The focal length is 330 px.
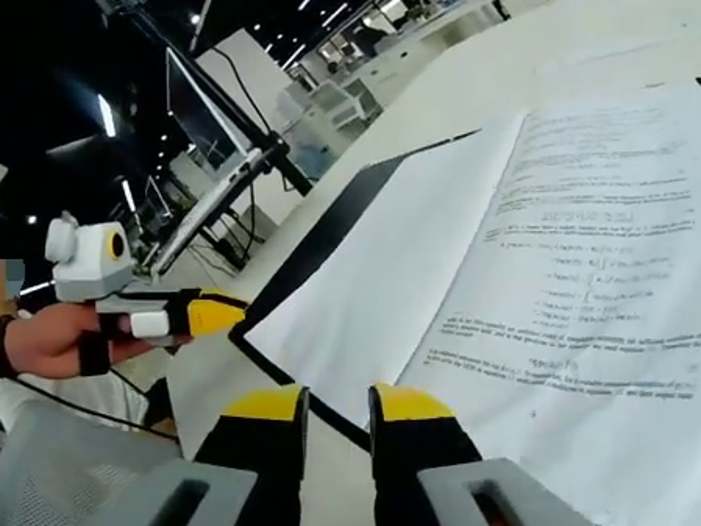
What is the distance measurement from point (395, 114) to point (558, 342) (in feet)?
2.047

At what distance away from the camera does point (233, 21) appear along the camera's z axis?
370.5 cm

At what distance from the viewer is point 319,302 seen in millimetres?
291

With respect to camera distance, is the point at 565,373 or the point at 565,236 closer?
the point at 565,373

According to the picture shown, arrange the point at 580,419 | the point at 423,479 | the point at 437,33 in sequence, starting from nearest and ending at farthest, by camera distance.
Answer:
the point at 423,479
the point at 580,419
the point at 437,33

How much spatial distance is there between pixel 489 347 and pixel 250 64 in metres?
4.936

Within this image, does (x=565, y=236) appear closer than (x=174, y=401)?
Yes

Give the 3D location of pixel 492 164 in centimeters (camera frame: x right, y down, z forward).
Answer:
(12.0, -8.1, 25.1)

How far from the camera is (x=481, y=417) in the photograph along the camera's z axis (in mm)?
120

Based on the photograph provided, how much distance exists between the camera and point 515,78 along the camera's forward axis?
0.361 m

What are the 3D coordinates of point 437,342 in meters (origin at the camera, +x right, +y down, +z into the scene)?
(0.047, 0.042, 0.168)

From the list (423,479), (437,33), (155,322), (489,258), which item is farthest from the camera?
(437,33)

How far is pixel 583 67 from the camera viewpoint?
25.8cm

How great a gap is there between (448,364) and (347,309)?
0.110m

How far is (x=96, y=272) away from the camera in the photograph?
0.215 m

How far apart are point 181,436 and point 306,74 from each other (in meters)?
5.466

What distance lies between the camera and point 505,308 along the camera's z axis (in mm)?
153

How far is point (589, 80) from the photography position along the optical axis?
236mm

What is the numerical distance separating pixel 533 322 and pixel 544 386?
34mm

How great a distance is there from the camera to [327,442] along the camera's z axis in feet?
0.573

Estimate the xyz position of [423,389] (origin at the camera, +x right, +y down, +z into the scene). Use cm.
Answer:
(3.7, 6.3, 15.2)

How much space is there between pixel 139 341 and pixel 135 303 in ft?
0.165

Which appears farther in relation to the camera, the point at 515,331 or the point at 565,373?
the point at 515,331
